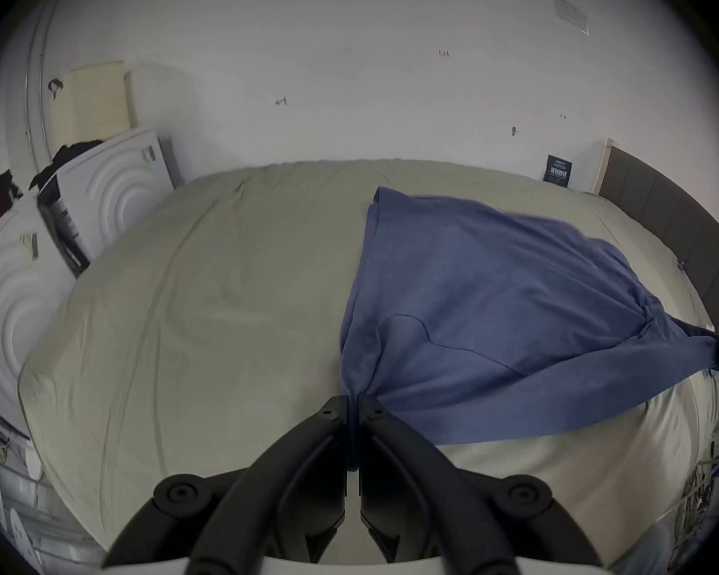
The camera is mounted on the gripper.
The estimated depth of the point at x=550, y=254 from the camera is 297 mm.
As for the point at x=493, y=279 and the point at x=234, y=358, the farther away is the point at x=493, y=279.
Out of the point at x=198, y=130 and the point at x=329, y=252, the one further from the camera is the point at x=198, y=130.
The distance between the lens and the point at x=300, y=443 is 66 mm.
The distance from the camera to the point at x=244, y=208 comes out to 485 mm.
